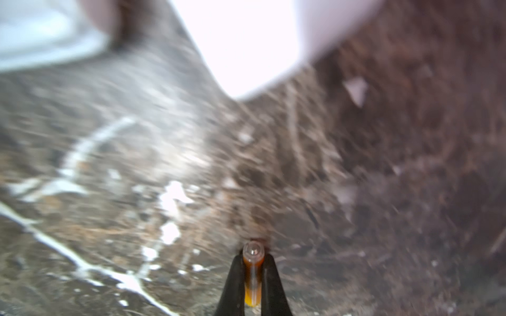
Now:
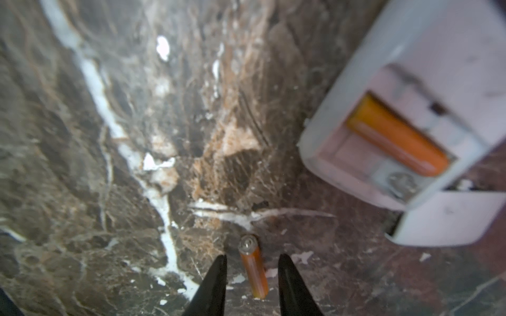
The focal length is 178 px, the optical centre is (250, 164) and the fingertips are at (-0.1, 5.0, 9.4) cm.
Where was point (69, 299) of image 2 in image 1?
out of view
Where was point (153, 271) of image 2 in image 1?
[78, 275]
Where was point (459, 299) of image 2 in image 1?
out of view
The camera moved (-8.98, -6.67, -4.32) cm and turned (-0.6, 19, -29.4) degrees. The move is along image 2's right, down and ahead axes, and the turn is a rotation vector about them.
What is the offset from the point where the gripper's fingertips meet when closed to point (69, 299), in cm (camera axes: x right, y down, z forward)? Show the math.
Same point in image 1: out of view, so can't triangulate
Estimated depth ≈ 11.5 cm
Right of the camera ≈ -11.9 cm
Down from the camera ≈ 8.3 cm
Offset = (right, down, depth) - fingertips = (-11.9, 8.3, 11.5) - (-0.1, 5.0, 9.4) = (-11.8, 3.3, 2.1) cm
Between the fingers? no
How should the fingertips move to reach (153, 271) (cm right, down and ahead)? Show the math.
Same point in image 1: (78, 275)
Lens distortion: small
Corrected for the turn = (78, 275) rotated by (0.6, -19, 29.4) degrees = (-167, 160)
Shift in x = -167 - 153 = -320 px
Pixels from centre = -167 - 250 = -417 px
Depth = (focal length × move right - pixels from centre × move ahead) / shift = (178 × (-8.98) - (-417) × (-4.32)) / (-320) = (-1598.44 - 1801.44) / (-320) = -3399.88 / (-320) = 10.6 cm
Right of the camera ≈ -5.9 cm
Down from the camera ≈ 6.0 cm
Offset = (right, down, depth) - fingertips = (-5.9, 6.0, 10.6) - (-0.1, 5.0, 9.4) = (-5.8, 1.0, 1.2) cm
Between the fingers? no
